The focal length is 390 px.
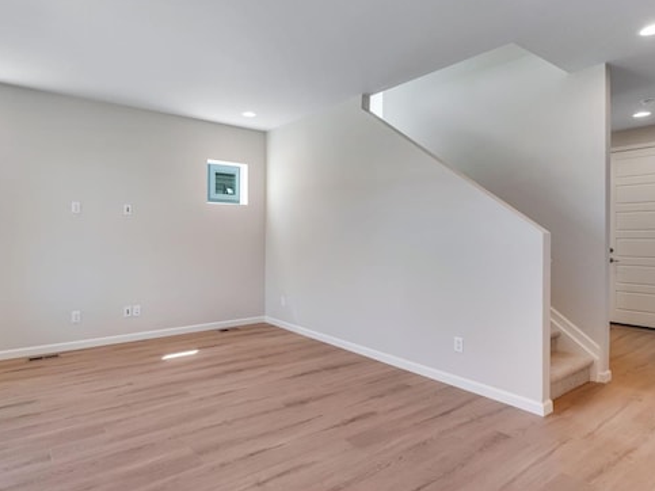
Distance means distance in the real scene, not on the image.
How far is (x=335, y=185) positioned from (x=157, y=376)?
2624 mm

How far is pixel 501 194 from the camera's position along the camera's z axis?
414cm

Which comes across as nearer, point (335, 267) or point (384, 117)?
point (335, 267)

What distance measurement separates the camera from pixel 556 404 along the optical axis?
119 inches

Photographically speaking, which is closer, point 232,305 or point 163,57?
point 163,57

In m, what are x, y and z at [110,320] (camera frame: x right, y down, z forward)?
(-2.43, 0.84, 4.26)

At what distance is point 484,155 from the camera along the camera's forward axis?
4.27 meters

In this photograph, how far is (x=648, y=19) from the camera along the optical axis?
2653 millimetres

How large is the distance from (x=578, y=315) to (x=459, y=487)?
2.33 metres

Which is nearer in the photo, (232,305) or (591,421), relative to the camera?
(591,421)

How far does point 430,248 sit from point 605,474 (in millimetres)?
1840

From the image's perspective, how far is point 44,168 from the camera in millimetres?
3775

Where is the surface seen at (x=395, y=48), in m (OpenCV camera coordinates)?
(0.51, -1.50, 2.97)

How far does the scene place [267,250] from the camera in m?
5.47

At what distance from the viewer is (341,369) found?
145 inches

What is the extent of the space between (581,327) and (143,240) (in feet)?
14.8

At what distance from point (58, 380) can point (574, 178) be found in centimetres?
474

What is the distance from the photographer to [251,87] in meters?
3.73

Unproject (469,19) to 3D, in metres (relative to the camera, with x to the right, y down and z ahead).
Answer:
(0.91, -1.47, 2.56)

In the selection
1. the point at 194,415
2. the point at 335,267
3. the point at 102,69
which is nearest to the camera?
the point at 194,415

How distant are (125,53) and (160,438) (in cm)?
281

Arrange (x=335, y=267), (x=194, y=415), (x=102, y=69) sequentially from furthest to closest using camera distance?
1. (x=335, y=267)
2. (x=102, y=69)
3. (x=194, y=415)

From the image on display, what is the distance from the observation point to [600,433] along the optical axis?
261 cm
